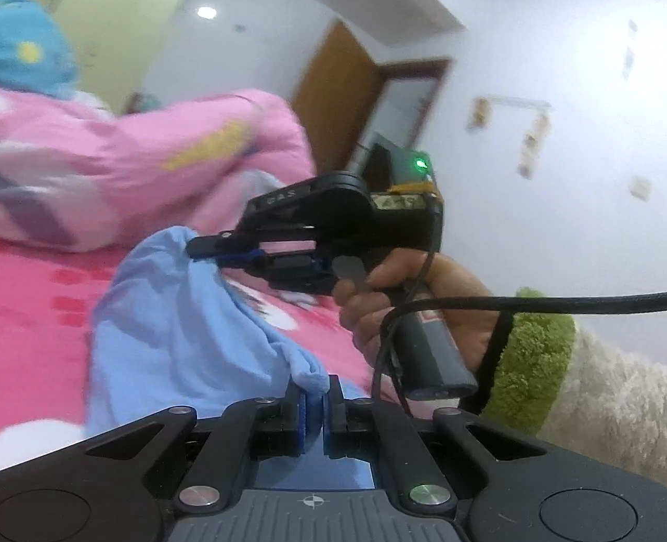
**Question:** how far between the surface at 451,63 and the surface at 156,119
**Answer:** ~229.6 cm.

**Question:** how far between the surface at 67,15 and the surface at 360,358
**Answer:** ~221.0 cm.

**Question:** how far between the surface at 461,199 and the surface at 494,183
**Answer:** ~20.7 cm.

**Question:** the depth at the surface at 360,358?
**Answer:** ~64.9 cm.

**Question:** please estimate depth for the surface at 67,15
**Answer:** ~136.3 cm.

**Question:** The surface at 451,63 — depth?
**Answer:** ~222.9 cm.

